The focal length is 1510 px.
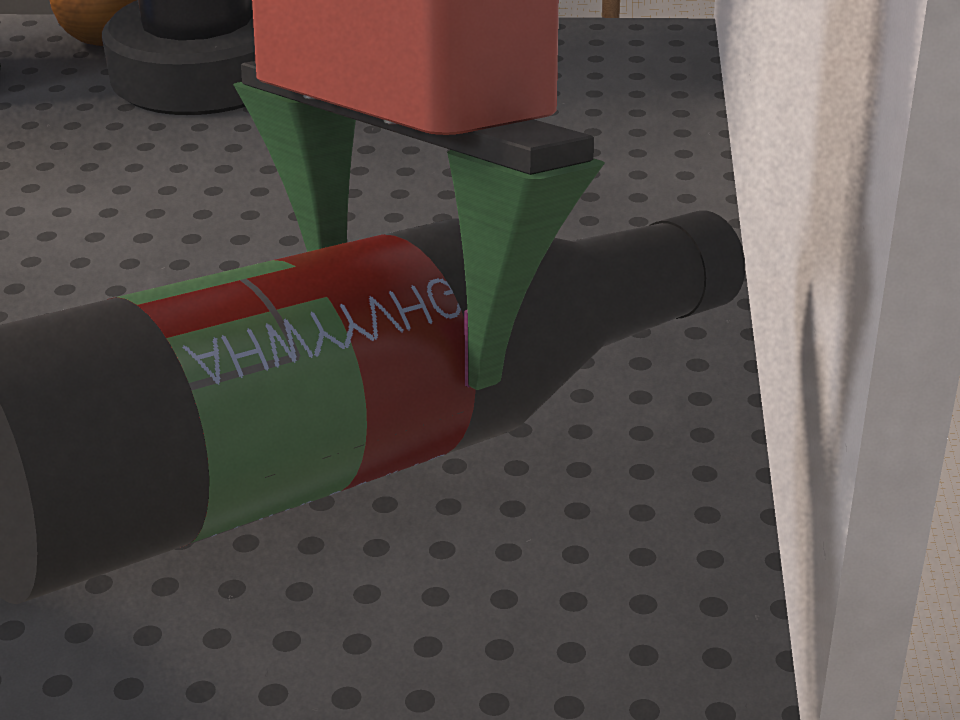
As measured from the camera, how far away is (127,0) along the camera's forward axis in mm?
858

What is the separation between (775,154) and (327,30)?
0.824ft

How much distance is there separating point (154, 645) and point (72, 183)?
0.331 m

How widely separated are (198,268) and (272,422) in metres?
0.355

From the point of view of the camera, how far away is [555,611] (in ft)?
1.629

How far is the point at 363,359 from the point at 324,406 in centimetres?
1.5

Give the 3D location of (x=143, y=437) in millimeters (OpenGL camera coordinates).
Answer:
(-71, -16, -320)

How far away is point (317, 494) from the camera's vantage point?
363 millimetres

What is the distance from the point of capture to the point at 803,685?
17.77 inches

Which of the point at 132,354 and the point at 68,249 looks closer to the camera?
the point at 132,354

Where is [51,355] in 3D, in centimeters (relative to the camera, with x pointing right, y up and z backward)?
(-9.0, 0.1, -31.8)

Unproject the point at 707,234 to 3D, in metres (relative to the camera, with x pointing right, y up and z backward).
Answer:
(0.067, 0.037, -0.446)

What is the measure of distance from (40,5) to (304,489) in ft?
5.236

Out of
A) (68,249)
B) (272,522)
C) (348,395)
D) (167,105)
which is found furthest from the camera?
(167,105)

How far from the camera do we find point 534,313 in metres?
0.384

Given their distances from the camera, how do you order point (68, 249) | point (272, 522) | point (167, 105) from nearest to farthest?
point (272, 522)
point (68, 249)
point (167, 105)

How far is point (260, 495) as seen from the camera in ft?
1.133

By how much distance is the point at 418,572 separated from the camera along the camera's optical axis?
514 mm

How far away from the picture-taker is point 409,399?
36.2cm

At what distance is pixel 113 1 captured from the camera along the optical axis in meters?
0.854

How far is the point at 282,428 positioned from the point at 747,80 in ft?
1.321

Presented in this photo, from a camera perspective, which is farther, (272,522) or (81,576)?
(272,522)

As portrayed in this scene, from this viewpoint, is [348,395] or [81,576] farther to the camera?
[348,395]
